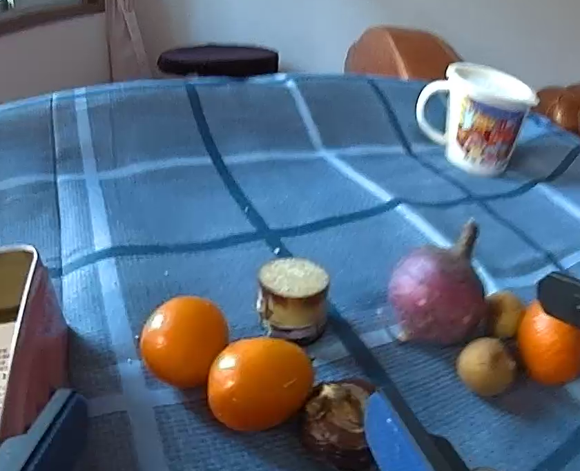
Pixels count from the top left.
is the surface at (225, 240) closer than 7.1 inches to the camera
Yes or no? no
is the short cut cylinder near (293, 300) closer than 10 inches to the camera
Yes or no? yes
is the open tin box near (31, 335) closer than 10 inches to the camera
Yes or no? yes
